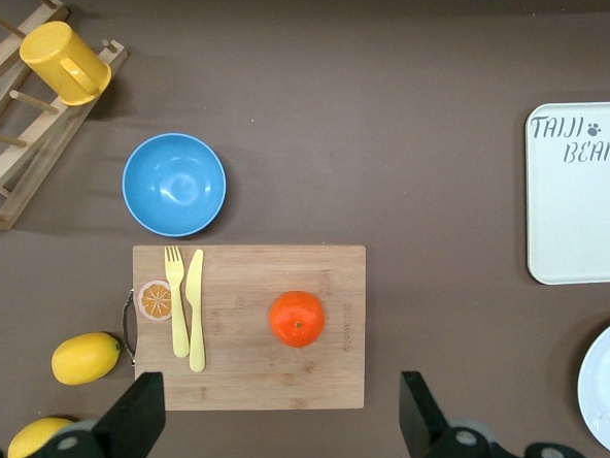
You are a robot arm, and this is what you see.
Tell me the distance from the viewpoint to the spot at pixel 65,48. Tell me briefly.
The spot at pixel 65,48 sits about 18.1 inches away.

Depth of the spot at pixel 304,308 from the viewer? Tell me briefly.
It's roughly 20.4 inches from the lens.

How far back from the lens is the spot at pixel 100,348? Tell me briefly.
It's 21.3 inches away.

